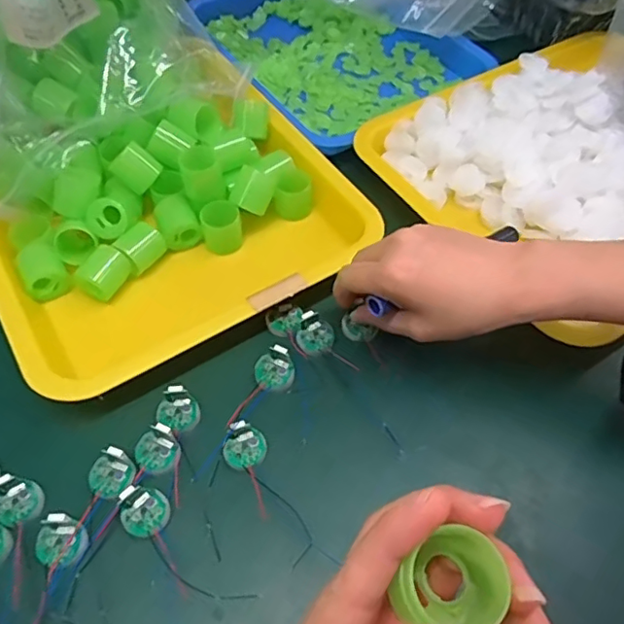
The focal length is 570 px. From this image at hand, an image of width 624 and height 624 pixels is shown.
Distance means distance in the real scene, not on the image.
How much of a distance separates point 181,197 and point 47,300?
0.392ft

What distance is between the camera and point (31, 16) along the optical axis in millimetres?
430

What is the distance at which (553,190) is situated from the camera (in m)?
0.420

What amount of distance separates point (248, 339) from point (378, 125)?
212mm

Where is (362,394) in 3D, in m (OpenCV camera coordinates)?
(0.032, 0.052, 0.361)

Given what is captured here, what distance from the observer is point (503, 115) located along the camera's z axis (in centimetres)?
47.1

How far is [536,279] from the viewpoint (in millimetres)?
303

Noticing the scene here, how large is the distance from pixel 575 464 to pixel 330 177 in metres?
0.258

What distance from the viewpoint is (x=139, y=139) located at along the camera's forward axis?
1.484ft

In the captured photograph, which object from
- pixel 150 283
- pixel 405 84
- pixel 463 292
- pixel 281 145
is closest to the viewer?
pixel 463 292

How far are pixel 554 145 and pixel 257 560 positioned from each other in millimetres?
377

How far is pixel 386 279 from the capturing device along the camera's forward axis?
0.315m

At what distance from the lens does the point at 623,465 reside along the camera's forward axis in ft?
1.110

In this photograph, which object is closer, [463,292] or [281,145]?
[463,292]

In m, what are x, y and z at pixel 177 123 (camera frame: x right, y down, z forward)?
(-0.103, -0.144, 0.433)

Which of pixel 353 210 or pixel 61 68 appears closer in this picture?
pixel 353 210

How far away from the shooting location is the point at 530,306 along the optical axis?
0.308 metres

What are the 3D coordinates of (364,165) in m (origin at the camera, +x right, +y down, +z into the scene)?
(0.041, -0.114, 0.442)

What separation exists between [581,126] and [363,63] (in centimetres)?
21.4

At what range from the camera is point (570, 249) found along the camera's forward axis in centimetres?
31.1

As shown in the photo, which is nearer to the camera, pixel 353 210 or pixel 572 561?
pixel 572 561

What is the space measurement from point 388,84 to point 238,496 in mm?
402

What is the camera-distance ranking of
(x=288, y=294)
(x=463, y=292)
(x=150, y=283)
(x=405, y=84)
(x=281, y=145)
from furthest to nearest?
(x=405, y=84) → (x=281, y=145) → (x=150, y=283) → (x=288, y=294) → (x=463, y=292)
